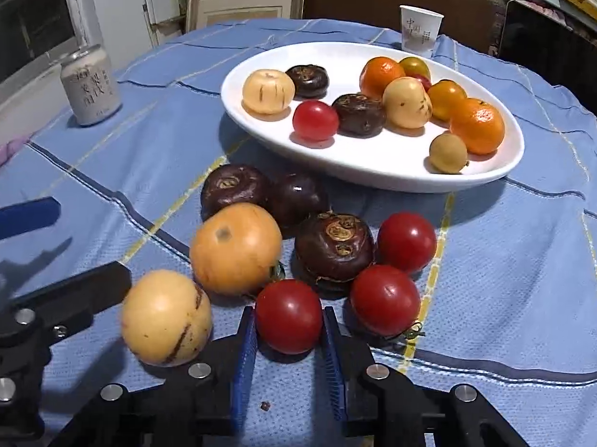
Tell me how wide the red tomato at <289, 311> is. Give it in centimeters. Format: JSON -> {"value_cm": 2.6}
The tan round fruit at <166, 322> and the red tomato at <289, 311>: distance? Give it in centimeters. Format: JSON -> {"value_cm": 4.5}
How far back from the lens is the paper cup? Give it in centimeters. Format: JSON -> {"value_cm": 32.8}
If I drew a straight line from the white oval plate at <390, 160> to the paper cup at <419, 22>, how long would it be? Give it in centimeters. Format: JSON -> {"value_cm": 34.2}
